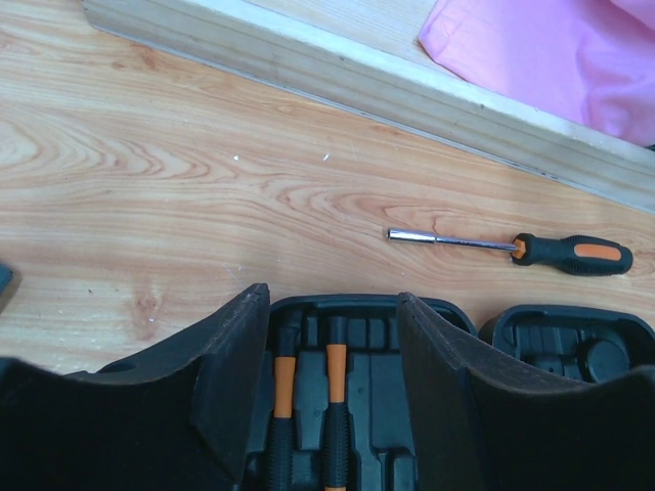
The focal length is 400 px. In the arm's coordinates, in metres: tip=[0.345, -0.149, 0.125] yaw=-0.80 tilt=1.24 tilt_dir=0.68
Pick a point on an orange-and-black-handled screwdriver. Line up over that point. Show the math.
Orange-and-black-handled screwdriver: pixel (335, 430)
Spot straight below the gripper: (294, 331)
Error right in the picture ≈ 0.026 m
Error up in the picture ≈ -0.051 m
Picture right, in the arm's axes = (cos(yaw), sin(yaw)) = (cos(-0.80), sin(-0.80)) = (0.697, -0.717)
Picture up, in the arm's axes = (-sin(yaw), cos(yaw)) = (0.717, 0.697)
Move = error right * picture right + error up * picture up = 0.026 * (0.697, -0.717) + (-0.051) * (0.717, 0.697) = (-0.018, -0.054) m
Target = tip + move = (0.345, -0.149) + (-0.018, -0.054) = (0.327, -0.203) m
Distance to move = sqrt((-0.018)^2 + (-0.054)^2) = 0.057 m
Already lined up (within 0.02 m)? 0.057 >= 0.02, so no
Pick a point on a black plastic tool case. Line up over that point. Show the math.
Black plastic tool case: pixel (381, 432)
Spot straight below the gripper: (294, 331)
Error right in the picture ≈ 0.056 m
Error up in the picture ≈ -0.053 m
Picture right, in the arm's axes = (cos(yaw), sin(yaw)) = (cos(-0.80), sin(-0.80)) = (0.697, -0.717)
Picture up, in the arm's axes = (-sin(yaw), cos(yaw)) = (0.717, 0.697)
Move = error right * picture right + error up * picture up = 0.056 * (0.697, -0.717) + (-0.053) * (0.717, 0.697) = (0.001, -0.077) m
Target = tip + move = (0.345, -0.149) + (0.001, -0.077) = (0.346, -0.226) m
Distance to move = sqrt(0.001^2 + (-0.077)^2) = 0.077 m
Already lined up (within 0.02 m)? 0.077 >= 0.02, so no
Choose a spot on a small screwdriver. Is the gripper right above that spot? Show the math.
Small screwdriver: pixel (576, 255)
Spot straight below the gripper: (294, 331)
Error right in the picture ≈ 0.207 m
Error up in the picture ≈ 0.068 m
Picture right, in the arm's axes = (cos(yaw), sin(yaw)) = (cos(-0.80), sin(-0.80)) = (0.697, -0.717)
Picture up, in the arm's axes = (-sin(yaw), cos(yaw)) = (0.717, 0.697)
Move = error right * picture right + error up * picture up = 0.207 * (0.697, -0.717) + 0.068 * (0.717, 0.697) = (0.193, -0.101) m
Target = tip + move = (0.345, -0.149) + (0.193, -0.101) = (0.538, -0.250) m
Distance to move = sqrt(0.193^2 + (-0.101)^2) = 0.218 m
Lined up (within 0.02 m)? 0.218 >= 0.02, so no
